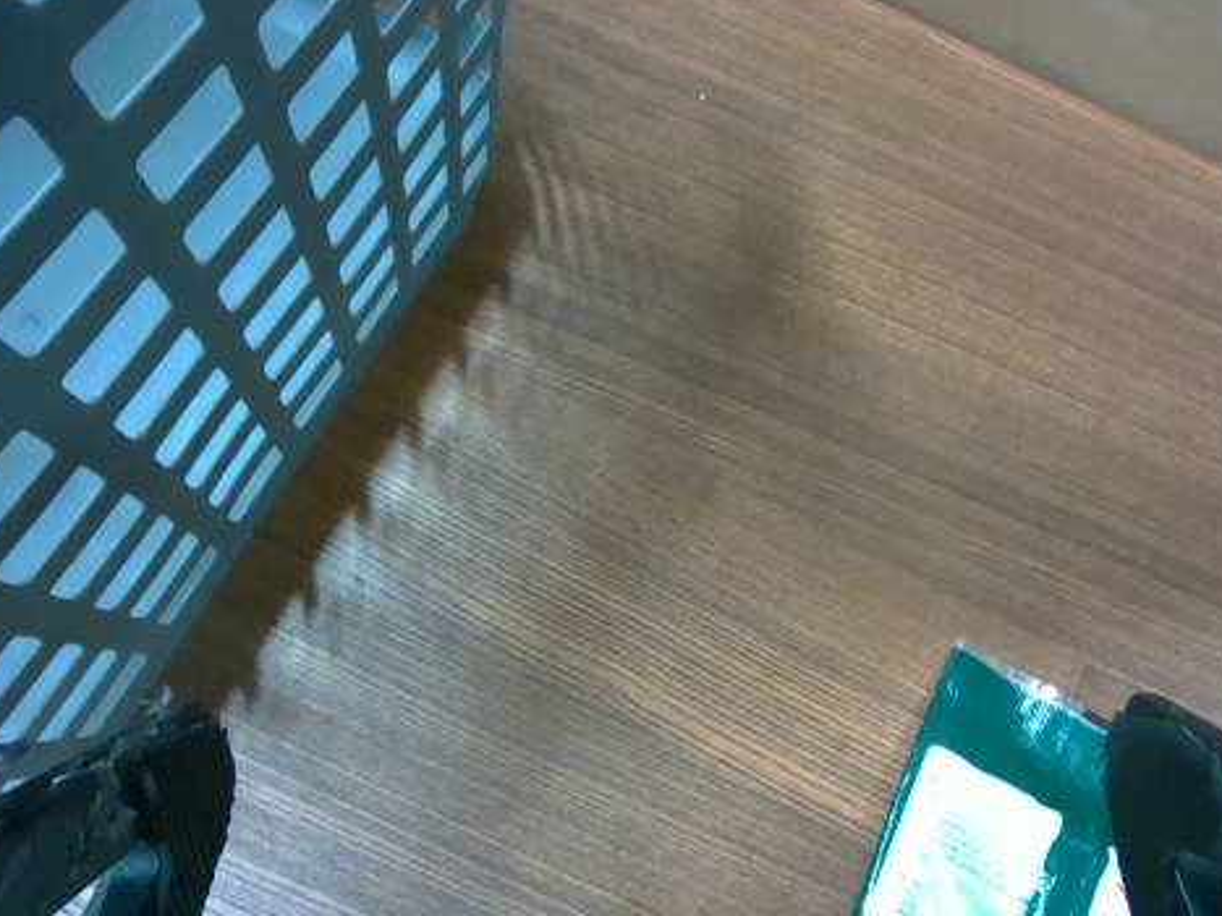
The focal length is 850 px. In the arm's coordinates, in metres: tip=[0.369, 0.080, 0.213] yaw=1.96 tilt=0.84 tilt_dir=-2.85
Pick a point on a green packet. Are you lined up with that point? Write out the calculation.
Green packet: pixel (995, 836)
Where the gripper would land if lowered straight down: (601, 769)
Offset right in the image ≈ 0.141 m
Offset up in the image ≈ -0.021 m
Image right, in the arm's axes = (cos(yaw), sin(yaw)) = (cos(1.96), sin(1.96)) = (-0.379, 0.925)
Image up, in the arm's axes = (-sin(yaw), cos(yaw)) = (-0.925, -0.379)
Move = offset right × image right + offset up × image up = 0.141 × (-0.379, 0.925) + (-0.021) × (-0.925, -0.379) = (-0.034, 0.138) m
Goal = tip + move = (0.369, 0.080) + (-0.034, 0.138) = (0.335, 0.218) m
Distance to move = √((-0.034)² + 0.138²) = 0.142 m
Lined up (within 0.02 m)? 0.142 ≥ 0.02, so no
